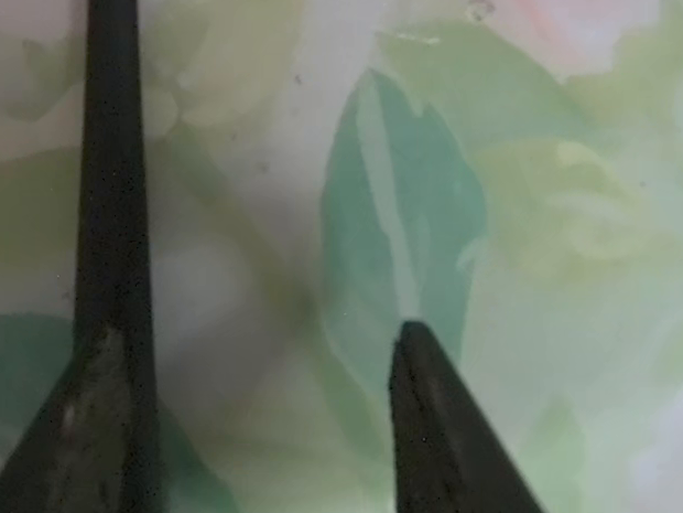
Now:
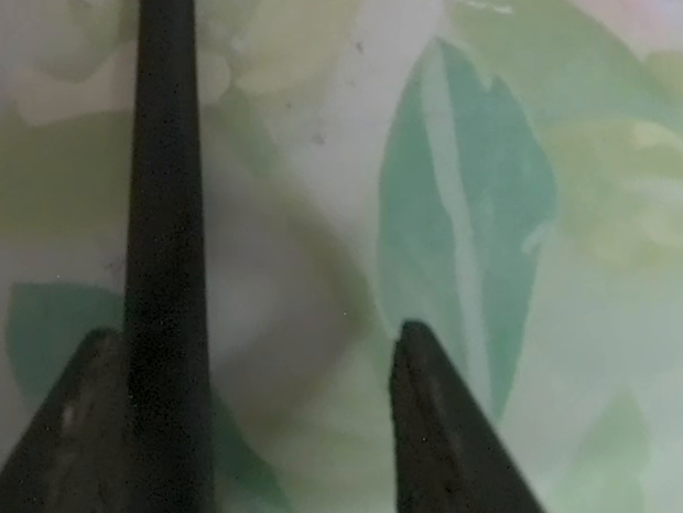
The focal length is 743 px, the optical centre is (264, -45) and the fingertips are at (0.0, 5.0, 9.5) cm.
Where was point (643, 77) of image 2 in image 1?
[563, 100]
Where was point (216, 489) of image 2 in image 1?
[167, 505]
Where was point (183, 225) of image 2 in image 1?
[133, 253]
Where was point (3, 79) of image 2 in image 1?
out of view
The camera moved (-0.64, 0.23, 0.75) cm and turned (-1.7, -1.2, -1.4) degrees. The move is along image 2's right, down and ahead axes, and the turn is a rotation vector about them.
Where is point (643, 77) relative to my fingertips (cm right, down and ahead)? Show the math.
Match in image 1: (563, 100)
Lens distortion: small
With the camera's turn undone = (563, 100) rotated by (1.7, 1.2, 1.4) degrees = (576, 86)
Disparity in x = 576 - 643 = -67 px
Pixels from centre = 576 - 264 = 312 px
Depth = (focal length * move right - pixels from centre * move ahead) / disparity = (743 * (-0.64) - 312 * 0.75) / (-67) = (-475.52 - 234) / (-67) = -709.52 / (-67) = 10.6 cm
Right of the camera = (x - centre x) * depth / focal length = (643 - 264) * 10.6 / 743 = 5.4 cm
Down from the camera = (y - centre y) * depth / focal length = (77 - (-45)) * 10.6 / 743 = 1.7 cm
From the fingertips = (right, down, depth) - fingertips = (5.4, 1.7, 10.6) - (0.0, 5.0, 9.5) = (5.4, -3.3, 1.1) cm
Would the fingertips close on that exact spot? no
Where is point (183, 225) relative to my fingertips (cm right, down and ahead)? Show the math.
Match in image 1: (133, 253)
Lens distortion: small
With the camera's turn undone = (133, 253) rotated by (1.7, 1.2, 1.4) degrees = (144, 224)
Disparity in x = 144 - 183 = -39 px
Pixels from centre = 144 - 264 = -120 px
Depth = (focal length * move right - pixels from centre * move ahead) / disparity = (743 * (-0.64) - (-120) * 0.75) / (-39) = (-475.52 - (-90)) / (-39) = -385.52 / (-39) = 9.9 cm
Right of the camera: about -1.1 cm
Down from the camera: about 3.4 cm
From the fingertips = (right, down, depth) - fingertips = (-1.1, 3.4, 9.9) - (0.0, 5.0, 9.5) = (-1.1, -1.6, 0.4) cm
Would the fingertips close on that exact spot? maybe
